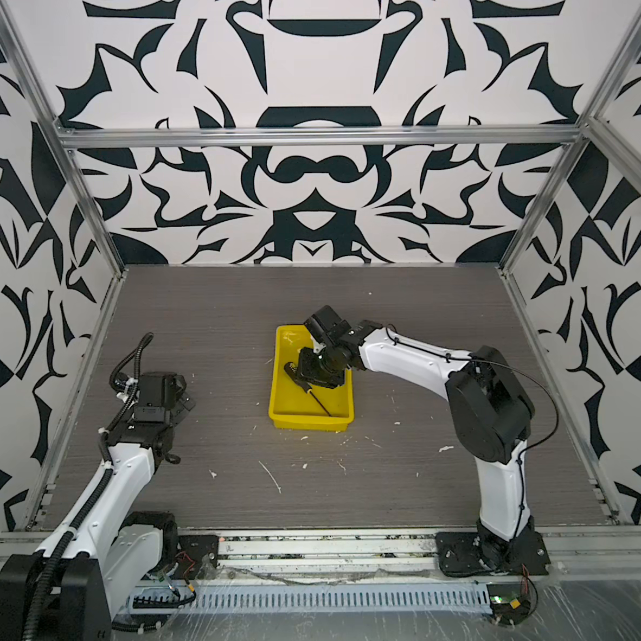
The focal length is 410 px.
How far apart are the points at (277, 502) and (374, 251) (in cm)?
75.8
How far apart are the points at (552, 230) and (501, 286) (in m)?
0.210
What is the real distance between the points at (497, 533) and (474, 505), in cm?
17.8
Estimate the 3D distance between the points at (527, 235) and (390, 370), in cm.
78.3
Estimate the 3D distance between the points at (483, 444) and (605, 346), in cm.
56.8
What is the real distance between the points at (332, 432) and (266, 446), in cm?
14.6
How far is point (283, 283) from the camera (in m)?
1.281
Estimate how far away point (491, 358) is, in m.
0.544
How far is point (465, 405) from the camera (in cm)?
51.7
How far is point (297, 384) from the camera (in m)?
0.960
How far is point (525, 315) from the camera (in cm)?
118.1
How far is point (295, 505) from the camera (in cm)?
81.9
